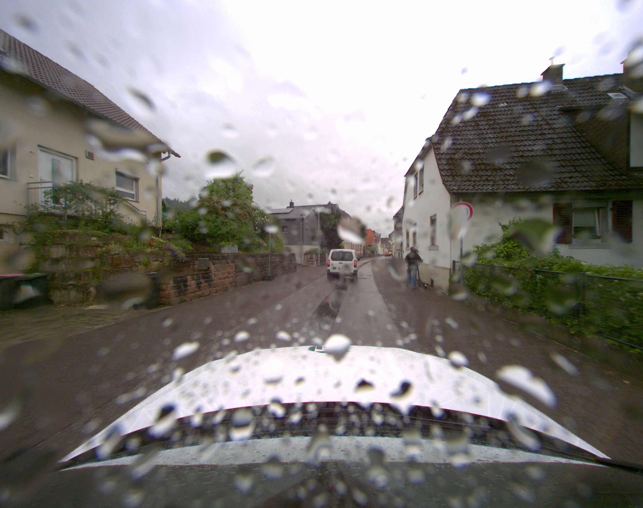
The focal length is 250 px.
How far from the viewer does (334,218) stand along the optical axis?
3490 cm

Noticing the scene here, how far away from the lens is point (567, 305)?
3.85 metres

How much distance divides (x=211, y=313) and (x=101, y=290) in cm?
377

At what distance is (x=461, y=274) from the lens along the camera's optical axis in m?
8.05

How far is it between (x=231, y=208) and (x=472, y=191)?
11.1 metres

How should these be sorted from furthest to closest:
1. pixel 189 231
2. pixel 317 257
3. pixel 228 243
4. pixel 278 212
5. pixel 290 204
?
pixel 290 204, pixel 278 212, pixel 317 257, pixel 189 231, pixel 228 243

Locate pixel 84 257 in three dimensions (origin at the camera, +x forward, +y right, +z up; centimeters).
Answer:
(727, -693, -11)

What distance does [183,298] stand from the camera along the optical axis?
23.9 ft

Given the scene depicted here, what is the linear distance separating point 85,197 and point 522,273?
12.1 m

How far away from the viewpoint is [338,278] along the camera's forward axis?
15.3 metres

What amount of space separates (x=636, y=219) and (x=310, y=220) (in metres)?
24.2

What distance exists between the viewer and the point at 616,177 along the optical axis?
297 inches

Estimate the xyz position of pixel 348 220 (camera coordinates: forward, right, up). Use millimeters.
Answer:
(61380, 6801, 8180)

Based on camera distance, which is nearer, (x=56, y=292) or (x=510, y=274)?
(x=510, y=274)

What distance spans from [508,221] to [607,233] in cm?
285

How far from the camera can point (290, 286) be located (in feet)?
36.8

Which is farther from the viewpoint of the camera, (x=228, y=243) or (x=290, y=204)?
(x=290, y=204)

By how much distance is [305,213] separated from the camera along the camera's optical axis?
27.8 metres

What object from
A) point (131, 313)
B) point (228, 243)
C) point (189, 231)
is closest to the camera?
point (131, 313)

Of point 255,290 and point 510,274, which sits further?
point 255,290

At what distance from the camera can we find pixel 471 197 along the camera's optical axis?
23.4 feet

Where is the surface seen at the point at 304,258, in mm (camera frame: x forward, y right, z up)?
(26796, -1918, -514)

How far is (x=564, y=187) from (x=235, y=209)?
13.3m
